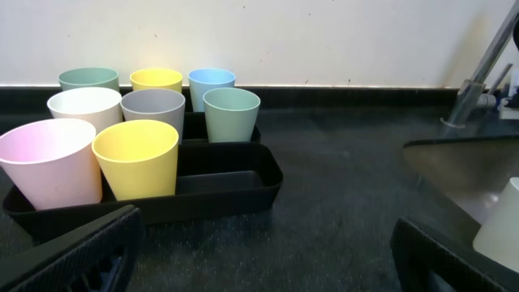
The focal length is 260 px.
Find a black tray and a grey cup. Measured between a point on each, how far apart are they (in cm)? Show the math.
Black tray: at (229, 178), depth ≈ 34.9 cm
Grey cup: at (157, 105), depth ≈ 35.0 cm
Gap in the image plane ≈ 13.8 cm
Depth gap = 35.0 - 34.9 = 0.1 cm
Total distance = √(gap in the image plane² + depth gap²) = √(13.8² + 0.1²) = 13.8 cm
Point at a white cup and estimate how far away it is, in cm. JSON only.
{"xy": [87, 104], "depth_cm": 32.7}
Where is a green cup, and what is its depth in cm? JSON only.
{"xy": [83, 77], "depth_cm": 39.3}
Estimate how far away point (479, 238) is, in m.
0.283
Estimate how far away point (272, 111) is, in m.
0.557
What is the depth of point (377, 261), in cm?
26.6
